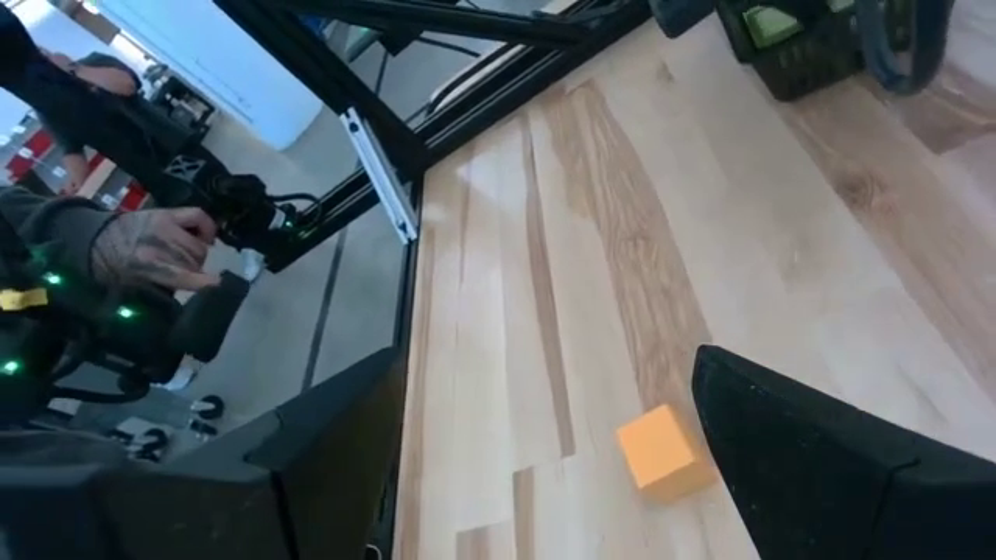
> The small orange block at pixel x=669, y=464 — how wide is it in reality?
3.1 cm.
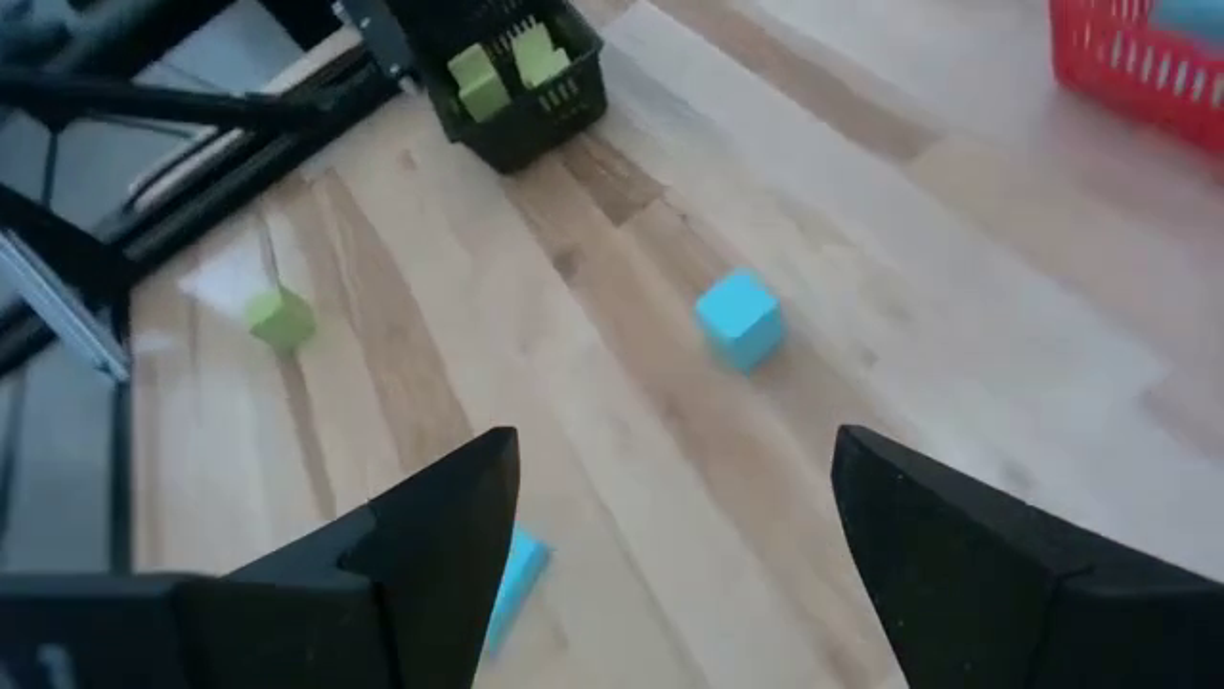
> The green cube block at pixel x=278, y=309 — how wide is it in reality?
4.3 cm.
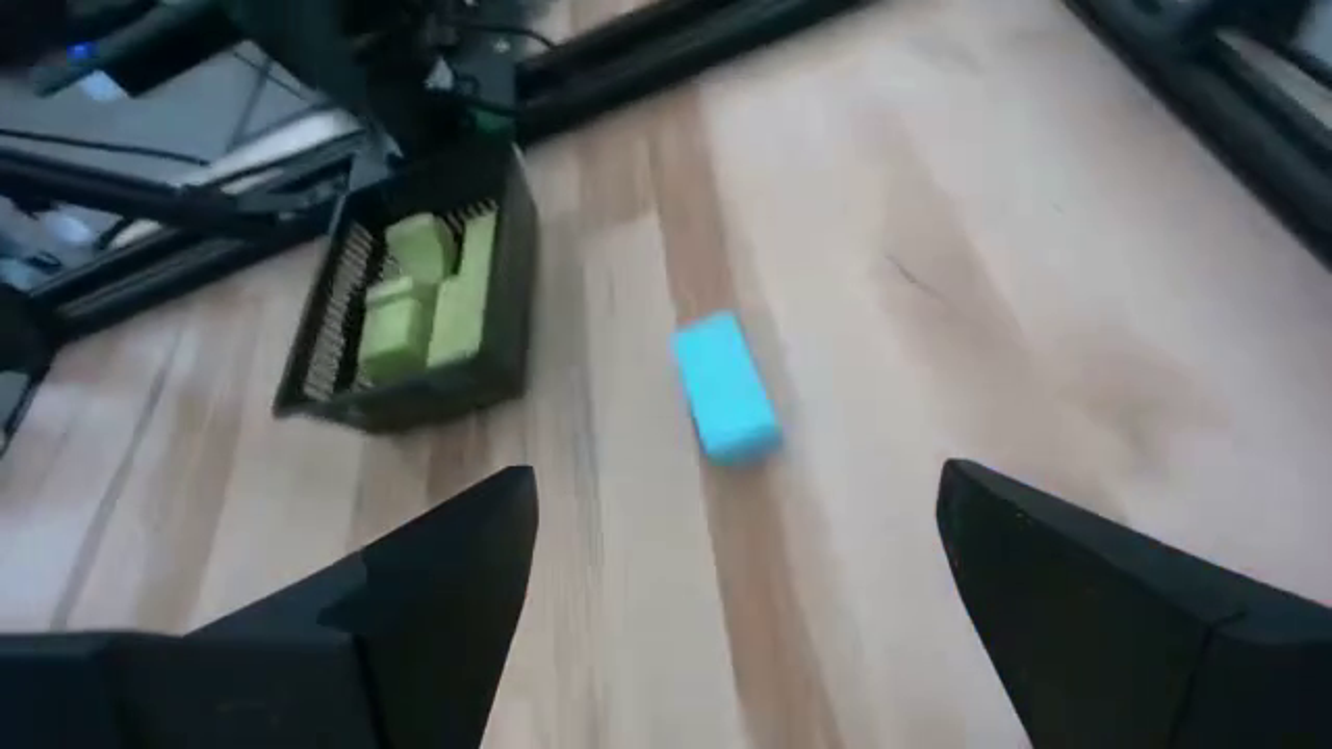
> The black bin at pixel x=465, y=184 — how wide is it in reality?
11.8 cm.
